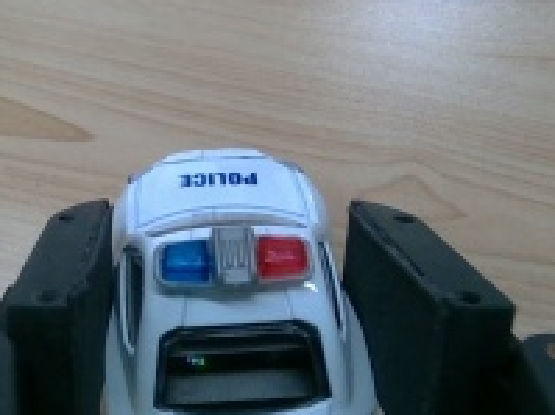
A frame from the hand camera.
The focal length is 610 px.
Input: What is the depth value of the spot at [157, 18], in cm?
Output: 16.0 cm.
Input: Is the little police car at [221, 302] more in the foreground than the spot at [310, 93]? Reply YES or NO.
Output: YES
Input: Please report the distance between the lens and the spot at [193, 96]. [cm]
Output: 14.7 cm, roughly.
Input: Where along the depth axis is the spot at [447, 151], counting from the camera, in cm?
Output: 14.4 cm.
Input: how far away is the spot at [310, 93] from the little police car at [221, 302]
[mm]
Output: 79 mm or so.
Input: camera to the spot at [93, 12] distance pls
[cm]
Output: Around 16.0 cm.
